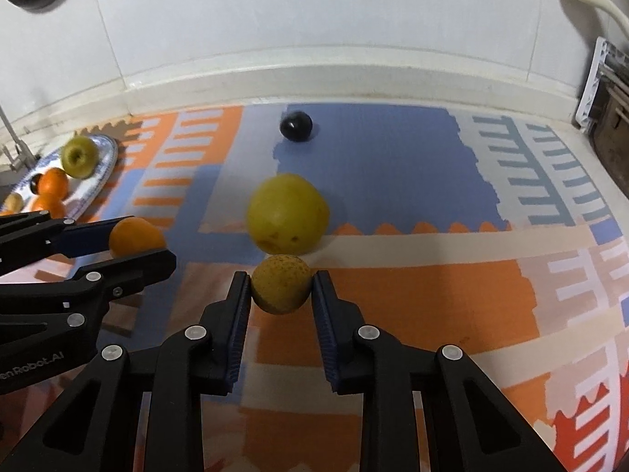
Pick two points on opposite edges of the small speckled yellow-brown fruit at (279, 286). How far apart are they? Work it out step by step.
Real span ≈ 2.5 cm
Endpoints: (274, 314), (286, 255)
Span in pixels = √((286 - 274)² + (314 - 255)²) = 60 px
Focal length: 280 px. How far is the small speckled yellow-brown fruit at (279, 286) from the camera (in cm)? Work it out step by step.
Distance = focal length × real span / span in pixels = 280 × 2.5 / 60 = 11.7 cm
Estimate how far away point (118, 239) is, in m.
0.14
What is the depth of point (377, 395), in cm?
5.1
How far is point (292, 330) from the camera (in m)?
0.14
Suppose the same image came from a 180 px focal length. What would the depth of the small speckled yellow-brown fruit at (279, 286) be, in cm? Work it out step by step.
Distance = focal length × real span / span in pixels = 180 × 2.5 / 60 = 7.5 cm
